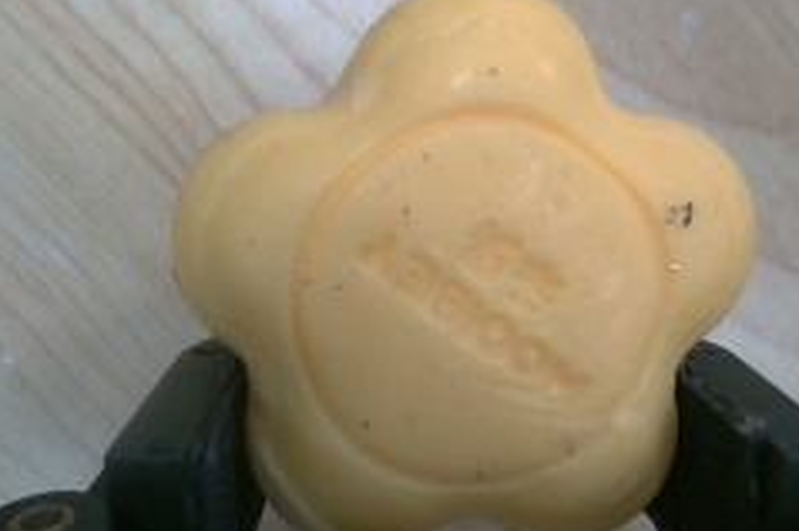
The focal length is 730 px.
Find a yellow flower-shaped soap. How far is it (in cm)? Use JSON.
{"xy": [464, 236], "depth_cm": 6.5}
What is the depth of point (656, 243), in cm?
6.7
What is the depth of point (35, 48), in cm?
11.1
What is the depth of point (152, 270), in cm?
11.7
